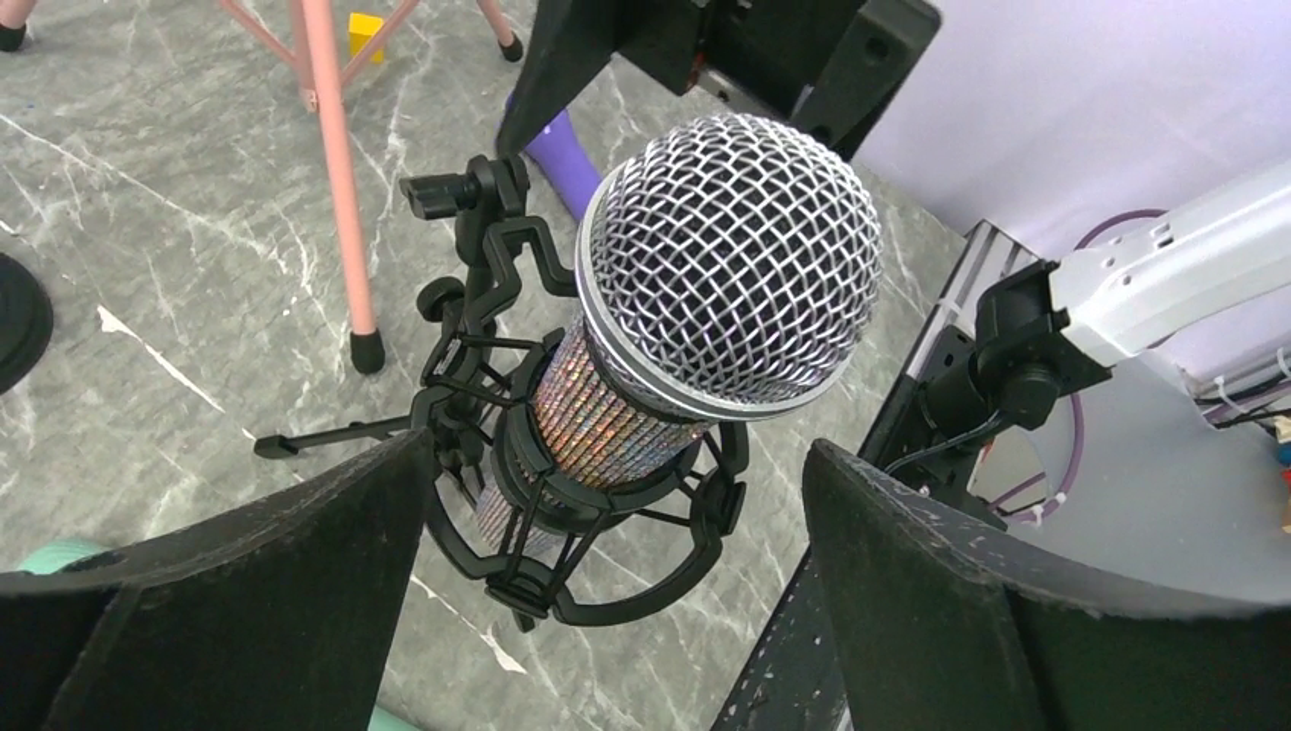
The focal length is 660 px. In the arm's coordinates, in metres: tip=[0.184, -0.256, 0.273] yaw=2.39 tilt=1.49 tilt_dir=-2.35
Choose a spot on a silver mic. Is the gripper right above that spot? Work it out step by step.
Silver mic: at (728, 247)
Where the gripper would land: (616, 446)
Offset right in the picture ≈ -0.002 m
Offset up in the picture ≈ 0.001 m
Picture right, in the arm's axes = (cos(yaw), sin(yaw)) = (cos(2.39), sin(2.39)) = (-0.731, 0.683)
Picture up, in the arm's axes = (-sin(yaw), cos(yaw)) = (-0.683, -0.731)
Move = offset right × picture right + offset up × picture up = -0.002 × (-0.731, 0.683) + 0.001 × (-0.683, -0.731) = (0.001, -0.002) m
Target = tip + move = (0.184, -0.256) + (0.001, -0.002) = (0.185, -0.258) m
Length of the move = √(0.001² + (-0.002)²) = 0.002 m
Lined up (within 0.02 m)? 0.002 < 0.02, so yes
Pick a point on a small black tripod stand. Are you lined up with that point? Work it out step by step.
Small black tripod stand: at (477, 197)
Where the gripper would land: (616, 446)
Offset right in the picture ≈ -0.043 m
Offset up in the picture ≈ 0.082 m
Picture right, in the arm's axes = (cos(yaw), sin(yaw)) = (cos(2.39), sin(2.39)) = (-0.731, 0.683)
Picture up, in the arm's axes = (-sin(yaw), cos(yaw)) = (-0.683, -0.731)
Move = offset right × picture right + offset up × picture up = -0.043 × (-0.731, 0.683) + 0.082 × (-0.683, -0.731) = (-0.025, -0.089) m
Target = tip + move = (0.184, -0.256) + (-0.025, -0.089) = (0.159, -0.345) m
Length of the move = √((-0.025)² + (-0.089)²) = 0.092 m
Lined up (within 0.02 m)? 0.092 ≥ 0.02, so no
